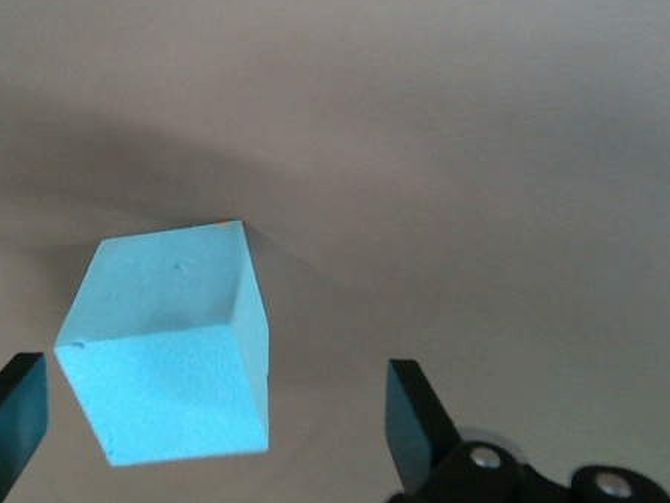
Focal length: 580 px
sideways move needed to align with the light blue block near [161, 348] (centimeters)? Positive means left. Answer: 1.8
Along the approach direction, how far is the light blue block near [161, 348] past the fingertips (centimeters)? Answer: 1.1
